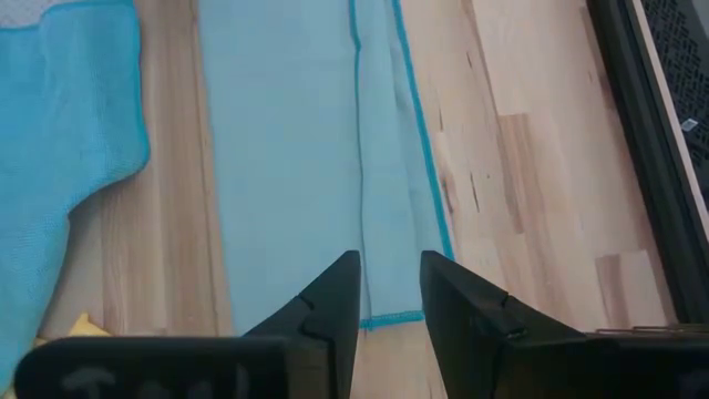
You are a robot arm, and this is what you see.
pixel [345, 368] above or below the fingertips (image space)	below
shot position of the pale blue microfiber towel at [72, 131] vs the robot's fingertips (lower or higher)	higher
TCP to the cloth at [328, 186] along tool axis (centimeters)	15.7
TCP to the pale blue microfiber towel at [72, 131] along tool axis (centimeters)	16.0
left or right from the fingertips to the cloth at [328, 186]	left
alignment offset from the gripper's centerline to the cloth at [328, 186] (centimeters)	left: 3.1 and down: 2.7
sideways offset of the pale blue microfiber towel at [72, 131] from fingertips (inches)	left: 8.4
